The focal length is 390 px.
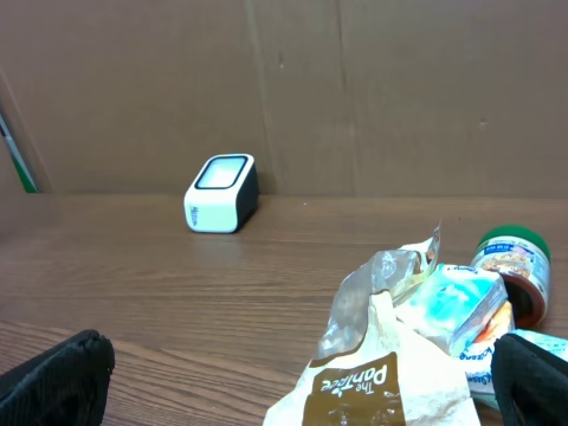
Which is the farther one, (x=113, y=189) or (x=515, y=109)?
(x=113, y=189)

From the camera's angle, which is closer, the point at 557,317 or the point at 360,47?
the point at 557,317

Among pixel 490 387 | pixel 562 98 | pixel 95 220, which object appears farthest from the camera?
pixel 95 220

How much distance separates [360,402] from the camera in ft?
0.755

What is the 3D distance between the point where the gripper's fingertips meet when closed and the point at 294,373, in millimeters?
252

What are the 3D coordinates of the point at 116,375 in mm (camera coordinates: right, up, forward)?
(-152, -149, 360)

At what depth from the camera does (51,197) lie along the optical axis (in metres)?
0.924

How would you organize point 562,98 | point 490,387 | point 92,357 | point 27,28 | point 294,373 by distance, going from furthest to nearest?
1. point 27,28
2. point 562,98
3. point 294,373
4. point 490,387
5. point 92,357

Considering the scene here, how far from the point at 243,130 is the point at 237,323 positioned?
0.384 m

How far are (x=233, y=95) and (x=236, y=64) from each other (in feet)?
0.166

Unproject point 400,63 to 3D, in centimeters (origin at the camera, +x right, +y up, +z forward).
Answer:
(16.5, 21.2, 53.0)

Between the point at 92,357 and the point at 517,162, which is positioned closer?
the point at 92,357

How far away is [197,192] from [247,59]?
0.229 meters

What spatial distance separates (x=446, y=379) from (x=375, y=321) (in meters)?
0.060

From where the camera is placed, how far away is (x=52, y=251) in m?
0.637

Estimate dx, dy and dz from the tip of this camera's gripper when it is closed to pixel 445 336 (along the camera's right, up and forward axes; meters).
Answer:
(0.100, -0.047, 0.150)

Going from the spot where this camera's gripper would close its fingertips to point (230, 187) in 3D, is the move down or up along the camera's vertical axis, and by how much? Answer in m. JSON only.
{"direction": "up", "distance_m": 0.073}

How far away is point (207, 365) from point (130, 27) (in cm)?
60.3

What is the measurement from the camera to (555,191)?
51.9 centimetres

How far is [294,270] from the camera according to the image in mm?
467

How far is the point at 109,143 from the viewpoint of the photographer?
832 millimetres

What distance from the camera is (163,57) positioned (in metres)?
0.684

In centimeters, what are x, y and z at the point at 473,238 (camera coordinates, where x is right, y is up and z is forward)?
(23.8, -3.2, 46.5)

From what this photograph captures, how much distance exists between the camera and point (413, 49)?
1.692 ft

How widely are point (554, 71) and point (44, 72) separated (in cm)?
91.8

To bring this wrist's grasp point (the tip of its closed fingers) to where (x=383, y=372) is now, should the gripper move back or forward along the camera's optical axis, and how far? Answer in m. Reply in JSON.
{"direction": "forward", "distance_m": 0.142}

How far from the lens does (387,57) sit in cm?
53.3
